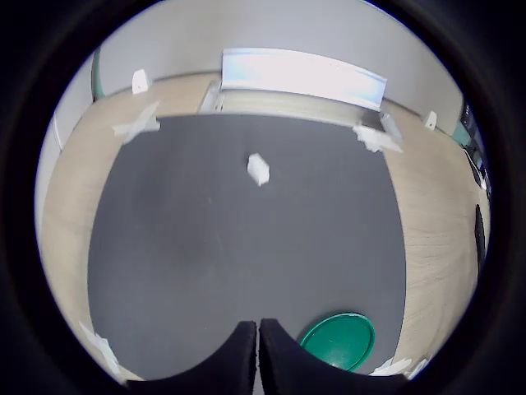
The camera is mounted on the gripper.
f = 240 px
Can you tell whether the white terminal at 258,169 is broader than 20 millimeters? Yep.
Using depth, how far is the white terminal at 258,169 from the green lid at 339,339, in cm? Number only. 19.6
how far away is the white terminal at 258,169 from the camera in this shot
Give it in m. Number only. 0.238
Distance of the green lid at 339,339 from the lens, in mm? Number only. 175
